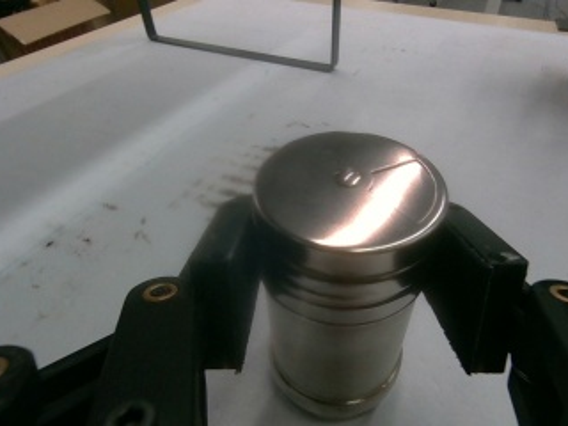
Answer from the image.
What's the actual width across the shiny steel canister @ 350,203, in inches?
1.2 inches
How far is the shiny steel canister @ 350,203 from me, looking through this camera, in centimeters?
6.5 centimeters
